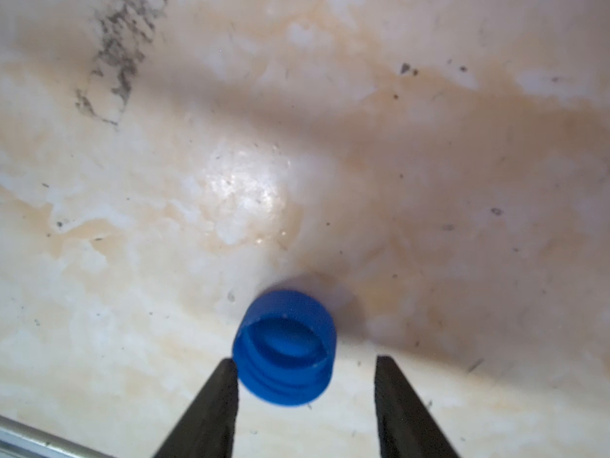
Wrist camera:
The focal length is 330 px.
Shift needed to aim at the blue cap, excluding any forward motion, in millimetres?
8 mm to the left, 1 mm up
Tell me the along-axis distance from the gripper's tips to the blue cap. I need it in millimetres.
14 mm
